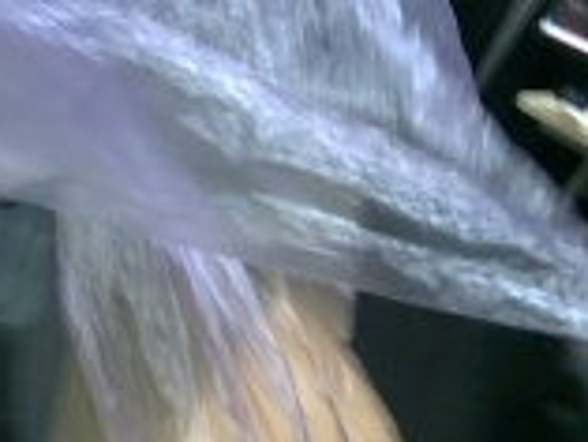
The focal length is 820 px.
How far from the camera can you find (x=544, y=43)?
1.966 m

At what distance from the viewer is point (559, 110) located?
1.580 m

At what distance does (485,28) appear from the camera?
7.021 feet

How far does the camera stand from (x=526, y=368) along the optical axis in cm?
8.2

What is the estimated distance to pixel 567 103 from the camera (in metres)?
1.683
